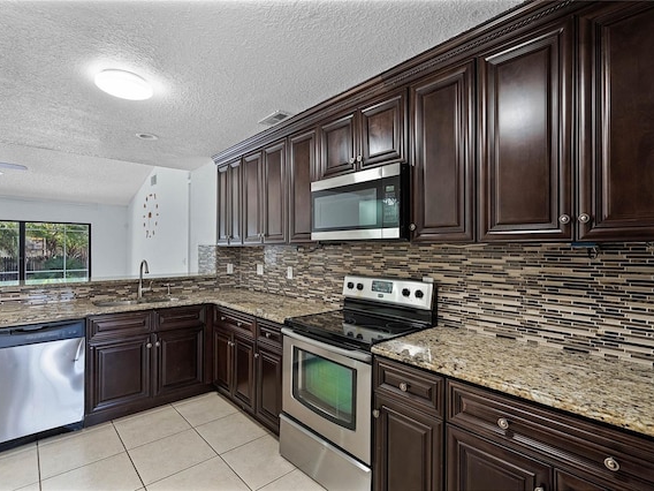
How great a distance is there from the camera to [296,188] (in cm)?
277

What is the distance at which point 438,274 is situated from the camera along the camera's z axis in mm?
2162

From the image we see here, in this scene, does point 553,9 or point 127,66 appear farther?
point 127,66

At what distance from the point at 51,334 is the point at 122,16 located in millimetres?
2181

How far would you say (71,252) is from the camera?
803 cm

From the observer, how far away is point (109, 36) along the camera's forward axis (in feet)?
5.31

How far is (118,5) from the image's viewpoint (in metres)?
1.41

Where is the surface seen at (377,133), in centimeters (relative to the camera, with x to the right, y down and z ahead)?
(31, -69, 212)

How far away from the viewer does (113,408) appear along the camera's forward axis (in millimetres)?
2718

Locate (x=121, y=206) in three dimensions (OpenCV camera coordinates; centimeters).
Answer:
(-524, -98, 858)

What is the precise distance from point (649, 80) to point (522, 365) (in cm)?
114

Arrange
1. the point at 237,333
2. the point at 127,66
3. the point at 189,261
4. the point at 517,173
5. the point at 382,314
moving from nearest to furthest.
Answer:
the point at 517,173, the point at 127,66, the point at 382,314, the point at 237,333, the point at 189,261

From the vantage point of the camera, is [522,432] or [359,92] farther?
[359,92]

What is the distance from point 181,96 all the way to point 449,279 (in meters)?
2.13

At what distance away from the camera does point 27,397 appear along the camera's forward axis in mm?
2329

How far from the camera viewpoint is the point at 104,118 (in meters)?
2.63

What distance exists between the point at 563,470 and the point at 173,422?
2.64m

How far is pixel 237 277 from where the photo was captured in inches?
158

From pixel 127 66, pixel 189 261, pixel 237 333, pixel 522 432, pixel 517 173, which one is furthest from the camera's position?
pixel 189 261

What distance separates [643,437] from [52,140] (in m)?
4.31

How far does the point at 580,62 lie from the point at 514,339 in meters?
1.29

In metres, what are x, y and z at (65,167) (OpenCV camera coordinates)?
(-4.58, -1.36, 5.86)
